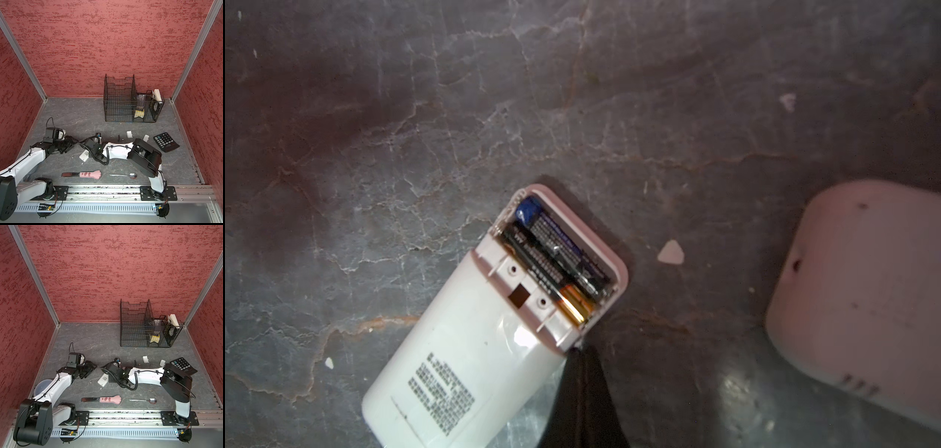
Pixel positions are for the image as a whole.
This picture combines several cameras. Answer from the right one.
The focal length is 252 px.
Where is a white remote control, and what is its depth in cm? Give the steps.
Position in the image: (465, 349)
Opposite edges: (436, 294), (545, 381)
Apparent size = sqrt((545 - 436)^2 + (381 - 294)^2) = 139 px
True size ≈ 5.3 cm
Distance from the camera = focal length * true size / apparent size = 252 * 5.3 / 139 = 9.6 cm
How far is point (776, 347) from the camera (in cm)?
7.9
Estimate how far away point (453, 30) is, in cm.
11.6
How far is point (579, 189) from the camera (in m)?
0.10
